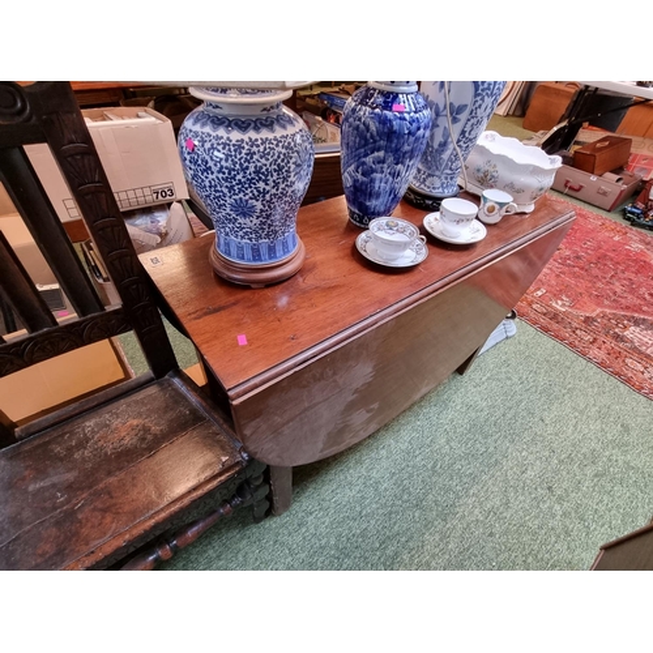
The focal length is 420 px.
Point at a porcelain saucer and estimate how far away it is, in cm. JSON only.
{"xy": [400, 261], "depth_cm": 87.9}
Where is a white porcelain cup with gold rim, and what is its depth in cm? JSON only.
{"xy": [393, 237], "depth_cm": 85.8}
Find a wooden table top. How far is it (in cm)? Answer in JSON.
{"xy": [316, 289], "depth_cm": 82.6}
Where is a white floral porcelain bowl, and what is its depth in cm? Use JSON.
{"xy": [509, 169], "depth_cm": 105.9}
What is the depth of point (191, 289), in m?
0.80
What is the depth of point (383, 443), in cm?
140.1
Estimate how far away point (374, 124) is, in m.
0.84
